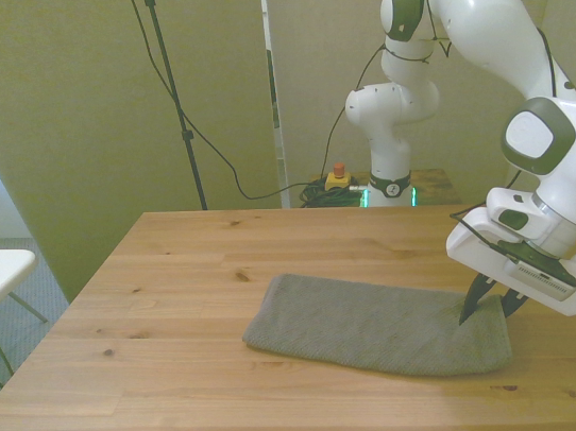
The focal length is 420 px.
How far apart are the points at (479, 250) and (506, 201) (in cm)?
7.4
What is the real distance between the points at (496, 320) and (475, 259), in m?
0.108
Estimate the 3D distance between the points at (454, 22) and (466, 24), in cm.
2.5
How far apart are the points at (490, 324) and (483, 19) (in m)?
0.440
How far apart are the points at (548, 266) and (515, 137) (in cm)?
17.1
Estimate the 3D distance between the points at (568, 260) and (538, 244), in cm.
5.7
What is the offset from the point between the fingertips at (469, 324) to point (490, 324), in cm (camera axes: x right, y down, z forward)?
2.3, -0.5, -2.3
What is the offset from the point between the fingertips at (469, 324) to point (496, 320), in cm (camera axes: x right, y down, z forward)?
3.0, -1.2, -2.9
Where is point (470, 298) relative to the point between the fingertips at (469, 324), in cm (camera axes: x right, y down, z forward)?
-1.0, -4.3, -3.3
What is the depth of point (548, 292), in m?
0.553
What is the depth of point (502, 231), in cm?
52.3
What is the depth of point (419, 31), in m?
0.765
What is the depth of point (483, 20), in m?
0.604
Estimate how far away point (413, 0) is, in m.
0.717
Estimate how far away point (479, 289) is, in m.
0.587
